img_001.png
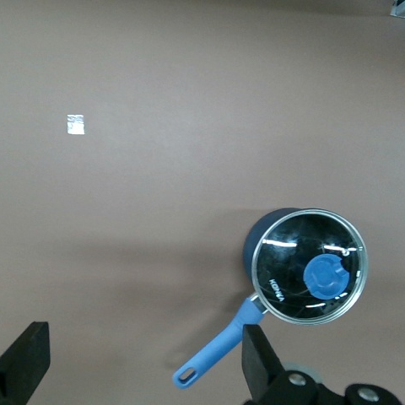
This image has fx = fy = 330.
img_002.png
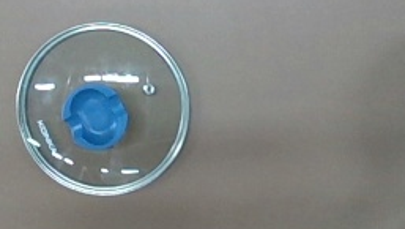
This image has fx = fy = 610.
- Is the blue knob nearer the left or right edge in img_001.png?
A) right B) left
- A
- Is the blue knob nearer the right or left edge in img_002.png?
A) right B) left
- B
